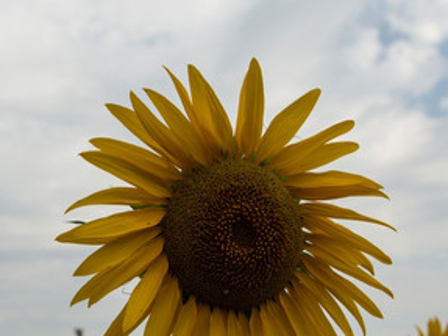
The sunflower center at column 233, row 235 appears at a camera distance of 776mm.
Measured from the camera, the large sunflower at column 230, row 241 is 771mm away.
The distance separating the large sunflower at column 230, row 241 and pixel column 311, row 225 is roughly 85mm.
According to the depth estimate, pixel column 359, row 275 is 786mm from the camera.
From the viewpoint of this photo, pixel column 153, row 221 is 773mm away.
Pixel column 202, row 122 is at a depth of 769mm.
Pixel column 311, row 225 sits 806mm from the camera.
